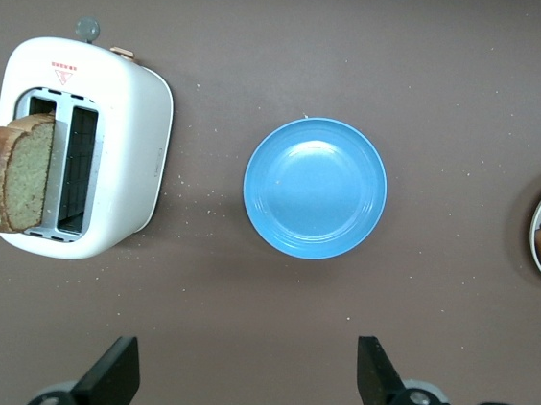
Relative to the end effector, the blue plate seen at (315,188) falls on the right.
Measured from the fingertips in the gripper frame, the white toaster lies 139 mm to the left, 86 mm up and 246 mm forward.
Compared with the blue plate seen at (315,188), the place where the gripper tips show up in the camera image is lower.
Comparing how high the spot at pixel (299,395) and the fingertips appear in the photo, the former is lower.
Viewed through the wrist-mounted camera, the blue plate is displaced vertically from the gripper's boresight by 53 mm up.
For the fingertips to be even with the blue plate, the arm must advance 374 mm.
